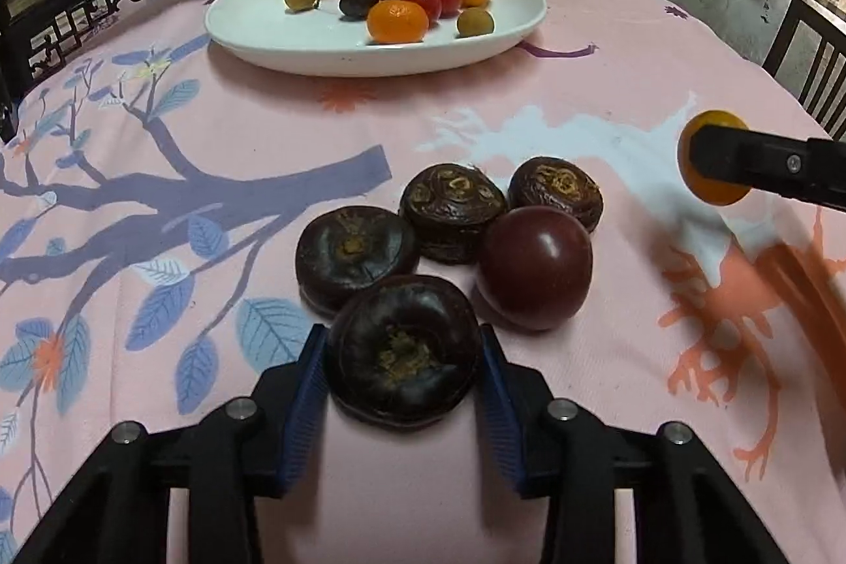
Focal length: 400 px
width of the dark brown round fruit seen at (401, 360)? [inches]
Roughly 1.7 inches.
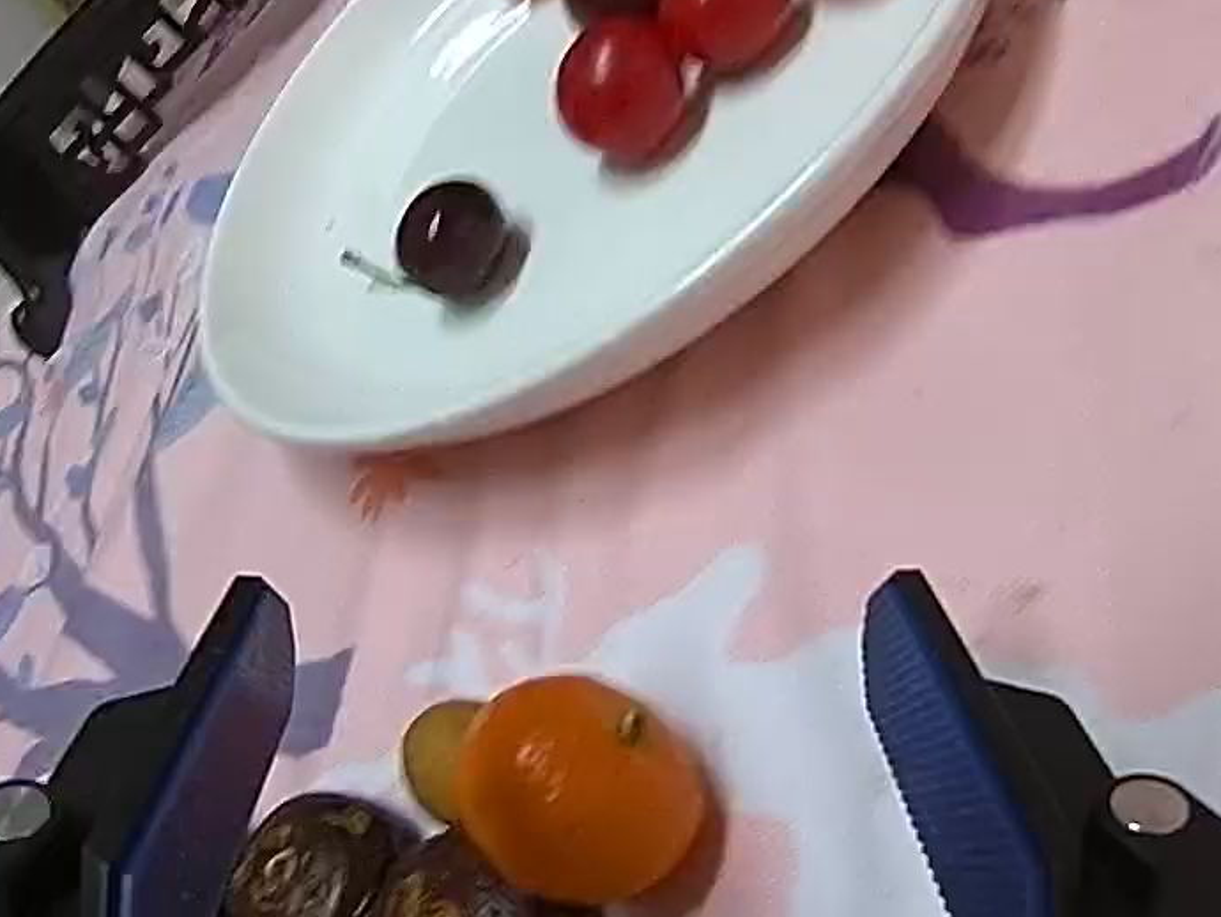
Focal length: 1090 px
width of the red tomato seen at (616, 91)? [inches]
Roughly 1.2 inches.
